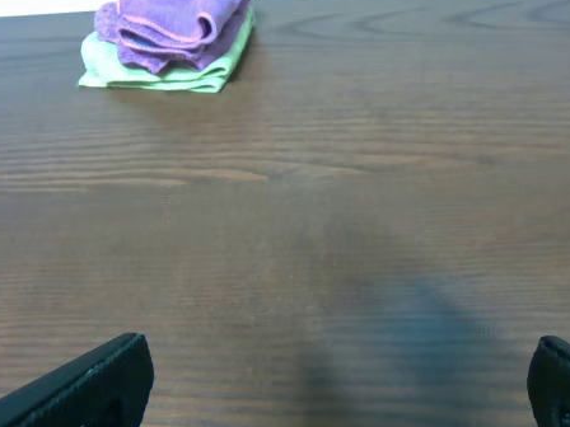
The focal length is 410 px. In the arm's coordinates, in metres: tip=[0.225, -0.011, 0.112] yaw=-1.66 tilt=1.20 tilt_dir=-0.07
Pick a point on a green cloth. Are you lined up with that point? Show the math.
Green cloth: at (108, 74)
Going straight down, the gripper lands: below the picture
Gap right in the picture: about -0.226 m
Gap up in the picture: about 0.329 m
Picture right, in the arm's axes = (cos(yaw), sin(yaw)) = (cos(-1.66), sin(-1.66)) = (-0.089, -0.996)
Picture up, in the arm's axes = (-sin(yaw), cos(yaw)) = (0.996, -0.089)
Move = gap right * picture right + gap up * picture up = -0.226 * (-0.089, -0.996) + 0.329 * (0.996, -0.089) = (0.348, 0.196) m
Goal = tip + move = (0.225, -0.011) + (0.348, 0.196) = (0.573, 0.185) m
Length of the move = sqrt(0.348^2 + 0.196^2) = 0.399 m
Lined up (within 0.02 m)? 0.399 >= 0.02, so no
